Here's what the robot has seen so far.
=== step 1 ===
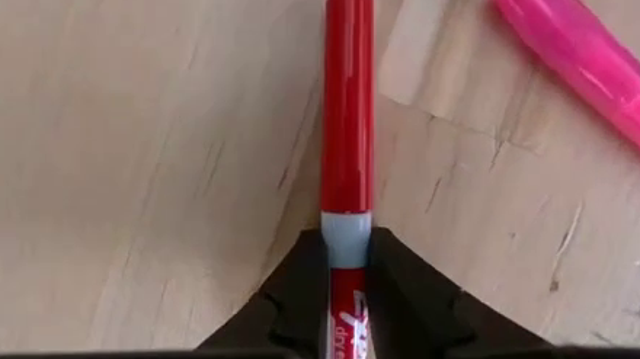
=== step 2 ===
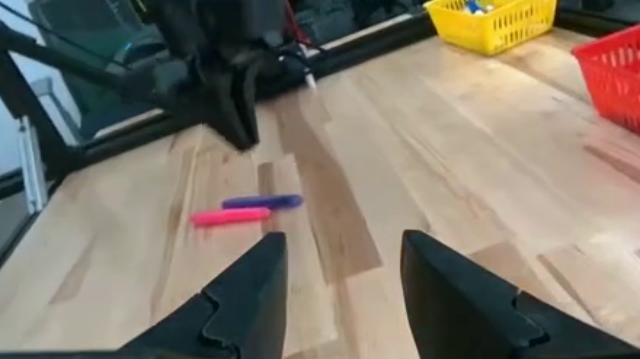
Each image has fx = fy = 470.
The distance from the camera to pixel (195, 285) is 38.5 cm.
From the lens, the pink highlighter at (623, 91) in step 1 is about 10.4 cm away.
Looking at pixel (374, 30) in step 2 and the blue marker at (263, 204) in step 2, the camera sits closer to the blue marker at (263, 204) in step 2.
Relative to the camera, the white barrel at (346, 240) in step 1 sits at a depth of 9.6 cm.
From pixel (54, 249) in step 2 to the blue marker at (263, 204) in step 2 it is 26.5 cm.
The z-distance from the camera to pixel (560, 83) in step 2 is 47.0 cm.
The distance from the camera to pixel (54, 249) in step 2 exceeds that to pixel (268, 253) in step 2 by 43.4 cm.
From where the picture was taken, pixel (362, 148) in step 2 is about 49.0 cm away.
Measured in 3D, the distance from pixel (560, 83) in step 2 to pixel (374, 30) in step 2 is 38.3 cm.
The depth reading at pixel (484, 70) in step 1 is 10.7 cm.
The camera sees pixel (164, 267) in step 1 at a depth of 10.8 cm.
